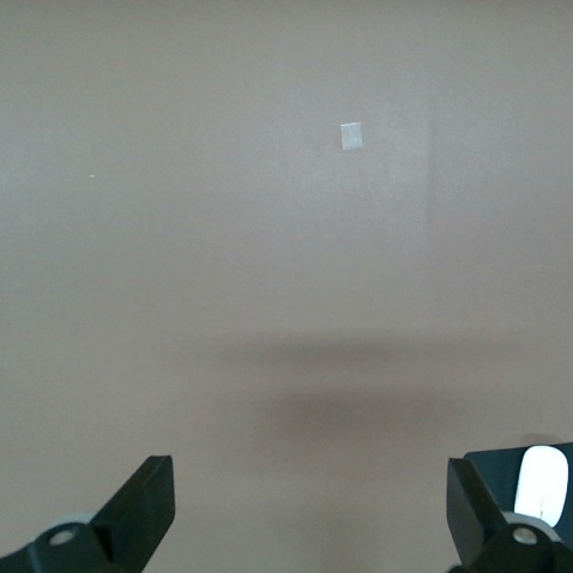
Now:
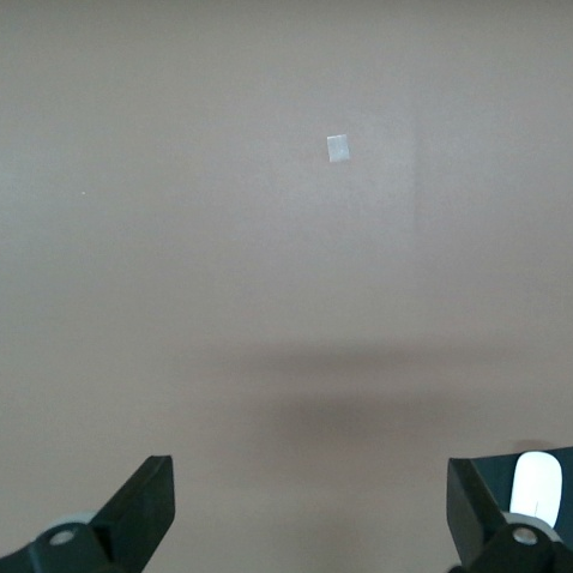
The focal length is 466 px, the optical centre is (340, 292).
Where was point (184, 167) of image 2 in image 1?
[194, 152]
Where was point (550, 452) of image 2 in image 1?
[557, 446]
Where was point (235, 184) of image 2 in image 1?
[246, 170]
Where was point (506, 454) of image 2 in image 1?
[513, 448]
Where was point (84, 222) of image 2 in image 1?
[92, 206]
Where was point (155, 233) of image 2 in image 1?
[164, 218]
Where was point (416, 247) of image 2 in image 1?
[428, 238]
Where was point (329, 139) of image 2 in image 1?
[342, 127]
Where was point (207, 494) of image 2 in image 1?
[212, 482]
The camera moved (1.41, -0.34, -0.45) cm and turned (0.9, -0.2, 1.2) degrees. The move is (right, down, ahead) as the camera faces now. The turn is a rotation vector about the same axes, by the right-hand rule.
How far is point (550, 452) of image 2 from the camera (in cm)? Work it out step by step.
Same point in image 1: (557, 446)
Lens distortion: small
Without the rotation = (557, 446) rotated by (-0.9, 0.2, -1.2) degrees = (563, 450)
Parallax in x = 563 - 550 = 13 px
Pixels from centre = 563 - 340 = 223 px
Depth = (focal length * move right - pixels from centre * move ahead) / parallax = (466 * 1.41 - 223 * (-0.45)) / 13 = (657.06 - (-100.35)) / 13 = 757.41 / 13 = 58.3 cm
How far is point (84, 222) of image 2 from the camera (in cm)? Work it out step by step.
Same point in image 1: (92, 206)
Lens distortion: small
Without the rotation = (92, 206) rotated by (-0.9, 0.2, -1.2) degrees = (93, 219)
Parallax in x = 93 - 84 = 9 px, too small to triangulate
Depth ~ 58.8 cm
